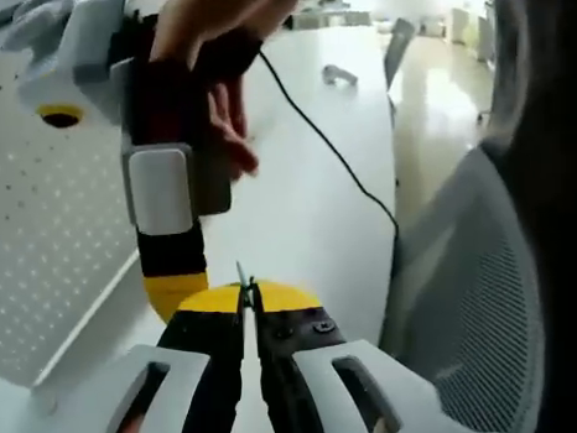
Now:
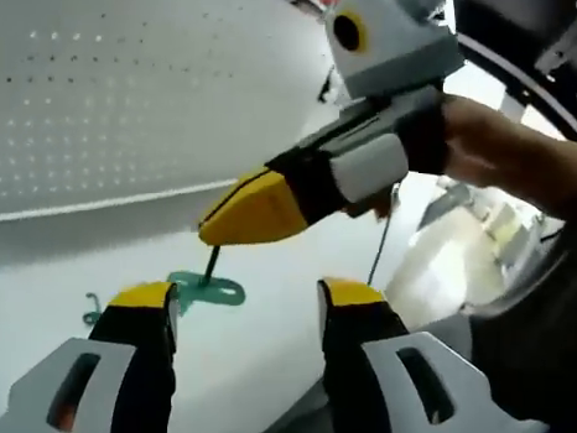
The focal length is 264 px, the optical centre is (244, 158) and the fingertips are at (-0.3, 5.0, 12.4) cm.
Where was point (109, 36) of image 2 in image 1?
[16, 148]
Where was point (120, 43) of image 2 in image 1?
[29, 145]
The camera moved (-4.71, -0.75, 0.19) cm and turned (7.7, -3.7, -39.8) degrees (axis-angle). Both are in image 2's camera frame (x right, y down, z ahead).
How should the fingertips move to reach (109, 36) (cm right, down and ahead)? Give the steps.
Match in image 1: (16, 148)
Lens distortion: too large to triangulate
Estimated depth ≈ 24.4 cm
Right of the camera ≈ -15.1 cm
Down from the camera ≈ -13.7 cm
From the fingertips = (right, down, depth) − fingertips = (-15.1, -13.7, 24.4) − (-0.3, 5.0, 12.4) = (-14.8, -18.7, 12.0) cm
Between the fingers? no
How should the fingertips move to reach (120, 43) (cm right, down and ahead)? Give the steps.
Match in image 1: (29, 145)
Lens distortion: too large to triangulate
Estimated depth ≈ 25.8 cm
Right of the camera ≈ -14.2 cm
Down from the camera ≈ -13.2 cm
From the fingertips = (right, down, depth) − fingertips = (-14.2, -13.2, 25.8) − (-0.3, 5.0, 12.4) = (-13.9, -18.2, 13.4) cm
Between the fingers? no
